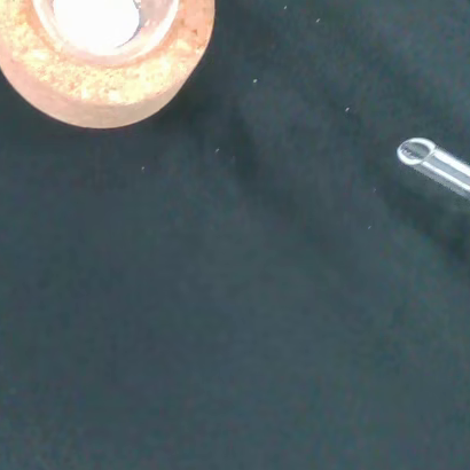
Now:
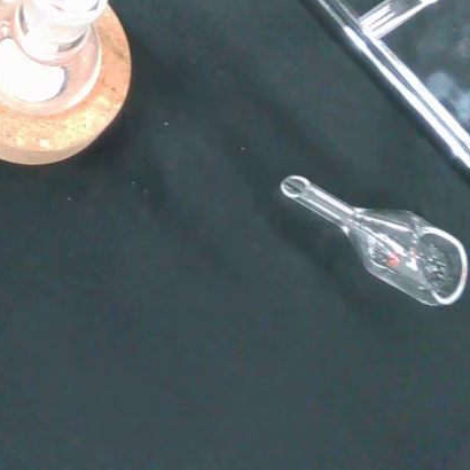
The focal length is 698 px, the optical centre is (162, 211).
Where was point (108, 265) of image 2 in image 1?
[190, 246]
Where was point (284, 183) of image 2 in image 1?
[402, 148]
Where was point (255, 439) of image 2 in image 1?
[373, 461]
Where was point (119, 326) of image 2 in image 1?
[205, 319]
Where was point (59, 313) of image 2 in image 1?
[133, 303]
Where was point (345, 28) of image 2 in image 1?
out of view
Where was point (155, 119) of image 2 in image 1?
[242, 75]
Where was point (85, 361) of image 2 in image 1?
[165, 361]
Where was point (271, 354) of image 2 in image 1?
[390, 357]
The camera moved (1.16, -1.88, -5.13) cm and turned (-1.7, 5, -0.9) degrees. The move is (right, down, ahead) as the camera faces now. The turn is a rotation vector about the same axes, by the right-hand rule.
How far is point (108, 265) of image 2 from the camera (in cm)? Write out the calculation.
Match in image 1: (190, 246)
Lens distortion: small
Corrected for the turn = (190, 246) rotated by (1.7, -5, 0.9) degrees = (129, 225)
Shift in y = 225 − 265 = -40 px
Pixels from centre = 225 − 211 = 14 px
Depth = (focal length × move down − pixels from centre × move ahead) ÷ shift = (698 × (-1.88) − 14 × (-5.13)) ÷ (-40) = (-1312.24 − (-71.82)) ÷ (-40) = -1240.42 ÷ (-40) = 31.0 cm
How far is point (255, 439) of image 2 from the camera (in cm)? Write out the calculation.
Match in image 1: (373, 461)
Lens distortion: small
Corrected for the turn = (373, 461) rotated by (1.7, -5, 0.9) degrees = (303, 435)
Shift in x = 303 − 255 = 48 px
Pixels from centre = 303 − 162 = 141 px
Depth = (focal length × move right − pixels from centre × move ahead) ÷ shift = (698 × 1.16 − 141 × (-5.13)) ÷ 48 = (809.68 − (-723.33)) ÷ 48 = 1533.01 ÷ 48 = 31.9 cm
